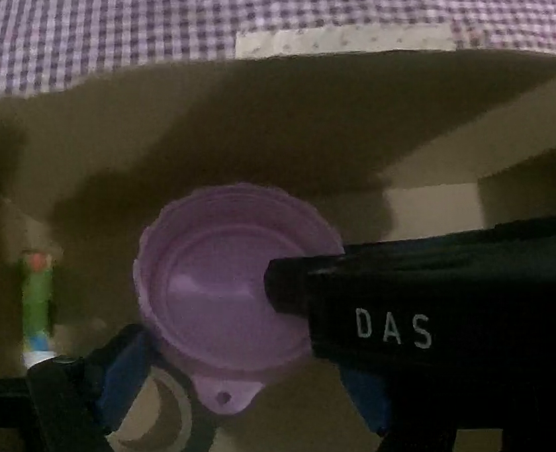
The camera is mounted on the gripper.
Of the spot at (216, 49) and the spot at (289, 332), the one sitting further away is the spot at (216, 49).
When the spot at (255, 128) and the spot at (512, 15) are compared by camera distance, the farther is the spot at (512, 15).
As the crow flies, the spot at (172, 214) to the spot at (289, 332) is 5.2cm.
The spot at (537, 56) has a depth from the camera of 12.4cm.
Seen from the camera, the spot at (172, 214) lies at a depth of 15.4cm.
The distance from the camera to the spot at (283, 241) comes out to 16.2cm.
